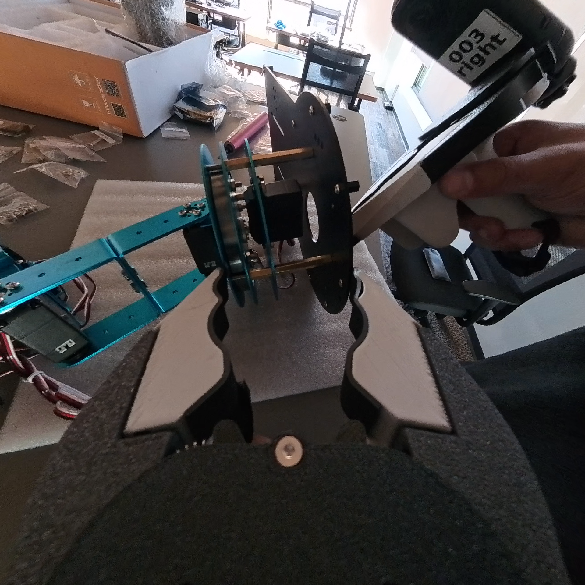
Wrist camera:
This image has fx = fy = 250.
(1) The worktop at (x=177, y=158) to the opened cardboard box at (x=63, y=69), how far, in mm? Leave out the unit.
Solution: 157
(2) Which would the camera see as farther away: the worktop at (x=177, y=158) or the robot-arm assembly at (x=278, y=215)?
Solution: worktop
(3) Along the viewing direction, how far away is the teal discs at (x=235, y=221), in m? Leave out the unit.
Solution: 0.14
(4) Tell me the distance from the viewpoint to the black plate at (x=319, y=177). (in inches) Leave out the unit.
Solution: 6
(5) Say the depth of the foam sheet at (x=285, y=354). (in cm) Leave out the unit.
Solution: 21
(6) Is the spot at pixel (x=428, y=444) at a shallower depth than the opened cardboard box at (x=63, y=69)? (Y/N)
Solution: Y
